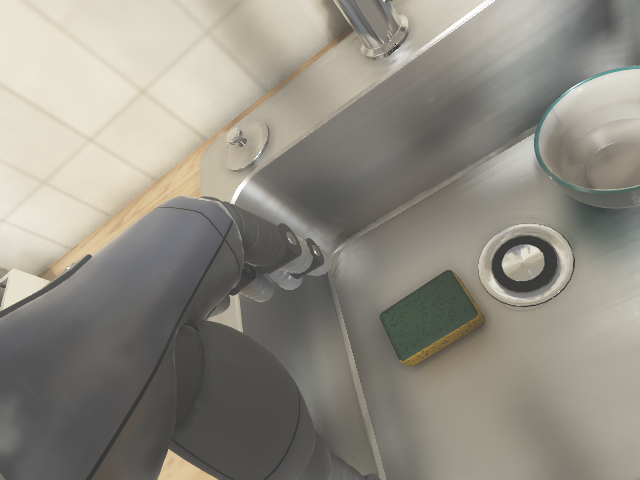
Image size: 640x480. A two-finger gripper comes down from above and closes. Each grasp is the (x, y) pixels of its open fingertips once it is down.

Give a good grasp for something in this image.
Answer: [[416, 287], [454, 355]]

